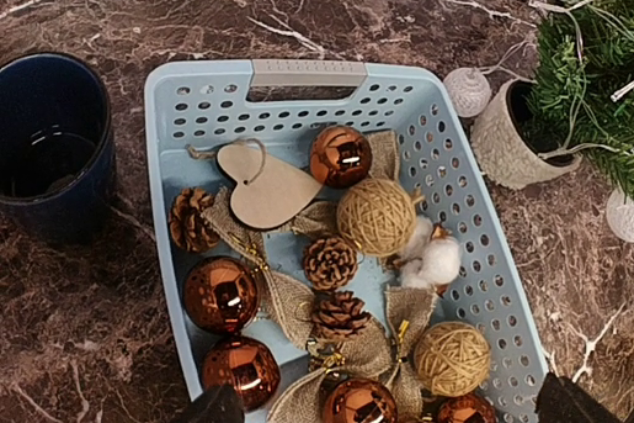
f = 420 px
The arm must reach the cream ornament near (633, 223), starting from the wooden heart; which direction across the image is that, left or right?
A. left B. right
B. right
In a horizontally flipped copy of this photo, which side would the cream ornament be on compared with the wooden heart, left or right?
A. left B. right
A. left
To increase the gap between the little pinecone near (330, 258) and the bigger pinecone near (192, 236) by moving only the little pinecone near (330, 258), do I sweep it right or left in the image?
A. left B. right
B. right
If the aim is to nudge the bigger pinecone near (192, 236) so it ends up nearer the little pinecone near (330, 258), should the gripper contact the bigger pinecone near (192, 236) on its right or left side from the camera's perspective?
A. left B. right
A. left
